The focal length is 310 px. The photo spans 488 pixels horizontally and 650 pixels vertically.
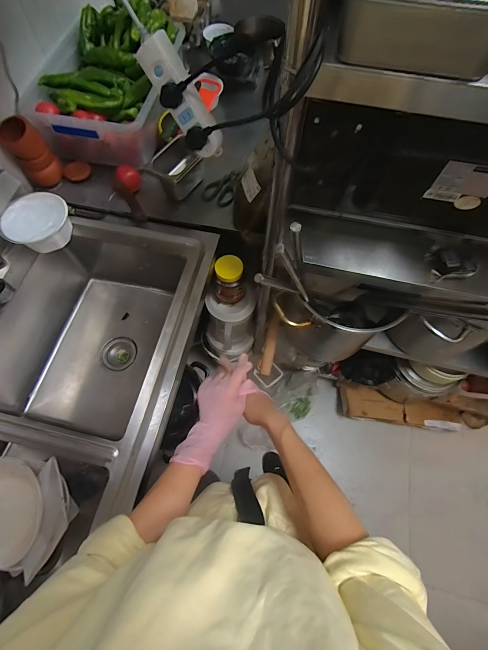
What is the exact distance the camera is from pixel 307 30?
328mm

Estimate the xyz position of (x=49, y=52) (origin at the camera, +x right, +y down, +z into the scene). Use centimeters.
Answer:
(-60.0, -84.3, 95.1)

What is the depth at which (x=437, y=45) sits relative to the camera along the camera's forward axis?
322 mm

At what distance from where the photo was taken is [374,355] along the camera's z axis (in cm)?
115.1

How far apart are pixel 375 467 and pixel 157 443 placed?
1.080m

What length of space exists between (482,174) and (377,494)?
1263 millimetres

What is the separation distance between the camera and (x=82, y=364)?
3.277ft

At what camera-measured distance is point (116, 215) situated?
2.949ft

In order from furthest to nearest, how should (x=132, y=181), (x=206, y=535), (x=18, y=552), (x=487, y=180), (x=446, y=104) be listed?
(x=132, y=181) > (x=18, y=552) > (x=487, y=180) > (x=446, y=104) > (x=206, y=535)

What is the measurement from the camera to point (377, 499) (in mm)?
1298

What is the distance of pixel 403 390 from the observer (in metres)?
1.328

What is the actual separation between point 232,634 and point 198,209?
0.887 m

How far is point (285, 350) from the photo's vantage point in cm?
122.1

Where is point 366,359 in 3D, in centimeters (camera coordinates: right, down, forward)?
(46.6, 13.0, 117.1)

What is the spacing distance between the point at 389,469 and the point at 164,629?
4.498 ft

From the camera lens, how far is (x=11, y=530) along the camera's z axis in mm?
727

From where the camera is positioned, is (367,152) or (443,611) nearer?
(367,152)

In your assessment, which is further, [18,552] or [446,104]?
[18,552]

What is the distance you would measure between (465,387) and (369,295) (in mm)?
760

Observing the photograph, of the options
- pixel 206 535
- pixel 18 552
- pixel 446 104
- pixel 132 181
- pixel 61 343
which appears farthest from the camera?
pixel 61 343

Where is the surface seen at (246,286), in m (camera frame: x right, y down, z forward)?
(0.008, -0.122, 0.974)

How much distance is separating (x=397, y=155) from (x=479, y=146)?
119 mm

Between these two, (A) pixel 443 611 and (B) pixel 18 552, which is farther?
(A) pixel 443 611
